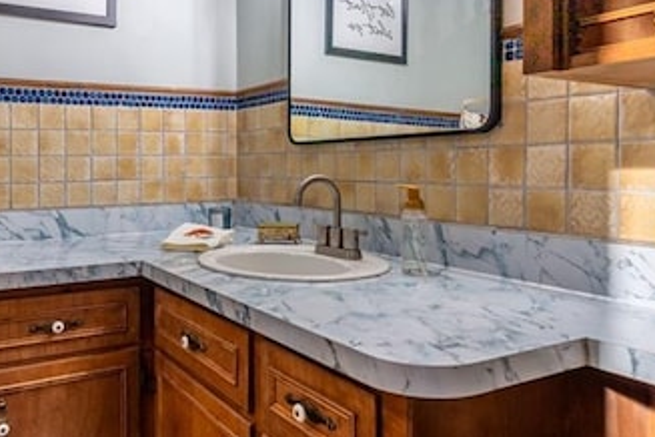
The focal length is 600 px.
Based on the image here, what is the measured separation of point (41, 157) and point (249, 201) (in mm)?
738

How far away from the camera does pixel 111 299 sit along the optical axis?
4.77 feet

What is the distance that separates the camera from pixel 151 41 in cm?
202

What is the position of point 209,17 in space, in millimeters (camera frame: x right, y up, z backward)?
(-441, 747, -2148)

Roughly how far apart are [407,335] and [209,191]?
1.42 m

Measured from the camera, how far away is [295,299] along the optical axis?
1095 mm

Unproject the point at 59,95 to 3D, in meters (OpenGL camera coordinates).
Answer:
(-0.87, 0.40, -1.83)

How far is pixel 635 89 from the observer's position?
1114 millimetres

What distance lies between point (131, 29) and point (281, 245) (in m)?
0.95

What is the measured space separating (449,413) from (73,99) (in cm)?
156

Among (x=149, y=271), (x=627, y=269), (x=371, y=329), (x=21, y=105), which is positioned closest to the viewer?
(x=371, y=329)

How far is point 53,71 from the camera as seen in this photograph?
1820mm

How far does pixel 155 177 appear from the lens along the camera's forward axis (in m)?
2.05

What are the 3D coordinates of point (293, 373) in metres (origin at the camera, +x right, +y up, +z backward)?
(-0.06, -0.24, -0.98)

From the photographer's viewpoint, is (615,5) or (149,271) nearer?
(615,5)

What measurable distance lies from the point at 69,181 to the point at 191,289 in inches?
34.8

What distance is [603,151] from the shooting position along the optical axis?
1.17 meters

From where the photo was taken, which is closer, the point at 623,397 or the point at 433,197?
the point at 623,397

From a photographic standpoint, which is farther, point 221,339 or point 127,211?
point 127,211

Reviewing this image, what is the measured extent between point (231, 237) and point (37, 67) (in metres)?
0.84

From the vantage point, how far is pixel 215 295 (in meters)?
1.15

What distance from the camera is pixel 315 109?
185 centimetres

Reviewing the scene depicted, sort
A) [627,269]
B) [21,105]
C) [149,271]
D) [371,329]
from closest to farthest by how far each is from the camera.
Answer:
[371,329] < [627,269] < [149,271] < [21,105]
